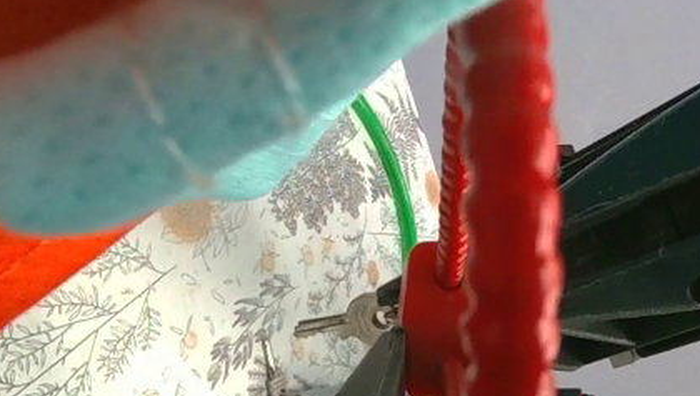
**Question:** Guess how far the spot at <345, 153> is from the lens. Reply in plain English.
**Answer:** 59 cm or so.

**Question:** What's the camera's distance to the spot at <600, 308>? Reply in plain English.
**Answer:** Roughly 18 cm.

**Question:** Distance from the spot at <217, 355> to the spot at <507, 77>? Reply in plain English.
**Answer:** Looks like 38 cm.

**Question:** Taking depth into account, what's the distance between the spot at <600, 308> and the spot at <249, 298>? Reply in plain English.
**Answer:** Just about 30 cm.

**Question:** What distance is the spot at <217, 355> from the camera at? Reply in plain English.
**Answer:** 42 cm or so.

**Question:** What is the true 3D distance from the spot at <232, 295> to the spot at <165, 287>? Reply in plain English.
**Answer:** About 5 cm.

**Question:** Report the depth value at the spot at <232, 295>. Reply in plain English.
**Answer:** Approximately 44 cm.

